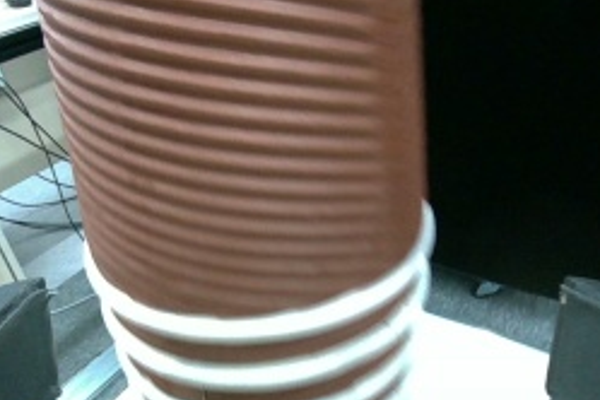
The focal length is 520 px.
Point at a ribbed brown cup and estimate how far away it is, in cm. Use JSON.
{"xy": [237, 73], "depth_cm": 8.4}
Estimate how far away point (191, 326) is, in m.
0.107
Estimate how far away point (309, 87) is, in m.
0.087
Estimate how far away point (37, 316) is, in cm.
8.4
